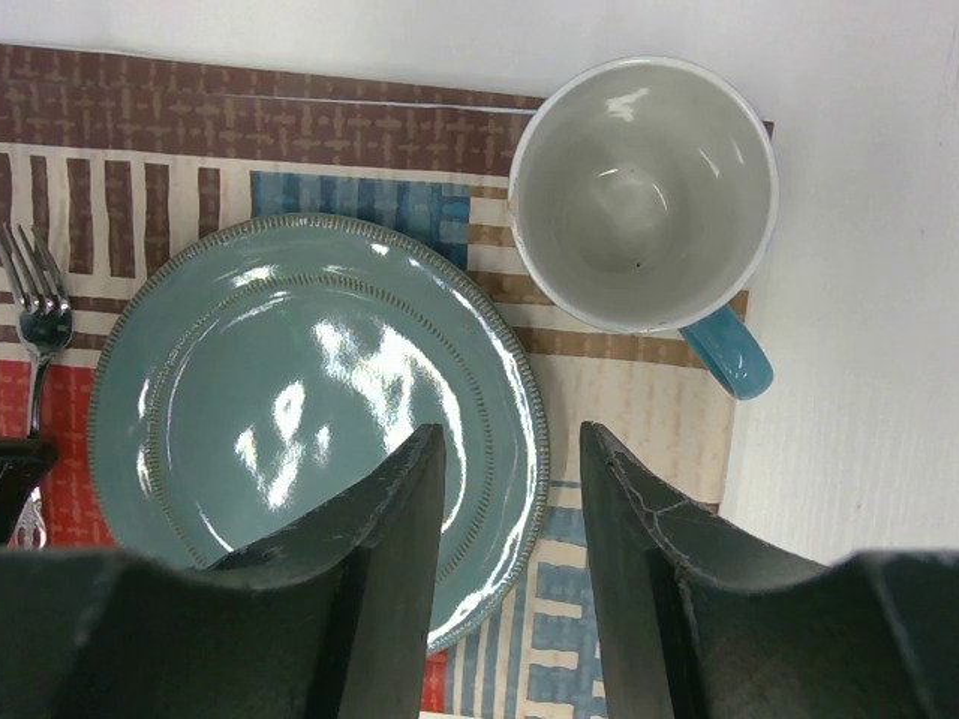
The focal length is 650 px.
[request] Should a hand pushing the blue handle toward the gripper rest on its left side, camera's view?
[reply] no
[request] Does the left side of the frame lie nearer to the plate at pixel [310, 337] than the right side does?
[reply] yes
